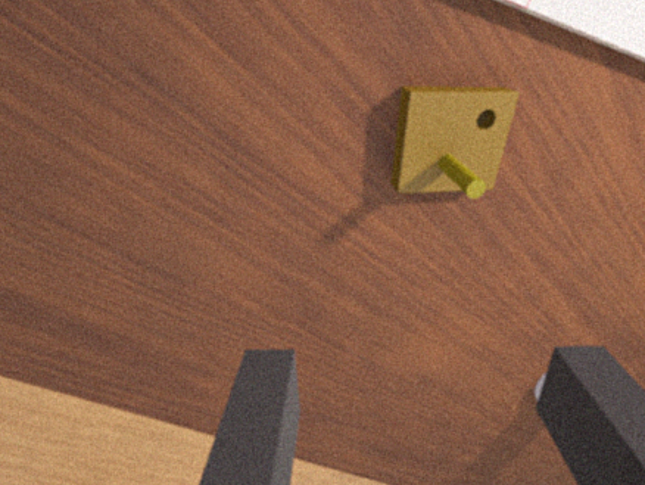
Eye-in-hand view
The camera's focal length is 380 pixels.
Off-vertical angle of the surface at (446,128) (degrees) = 90 deg
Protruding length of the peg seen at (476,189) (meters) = 0.04 m
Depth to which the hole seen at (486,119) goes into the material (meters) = 0.01 m
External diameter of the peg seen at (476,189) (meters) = 0.01 m
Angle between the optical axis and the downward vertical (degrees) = 33 deg
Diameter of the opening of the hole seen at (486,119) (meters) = 0.01 m
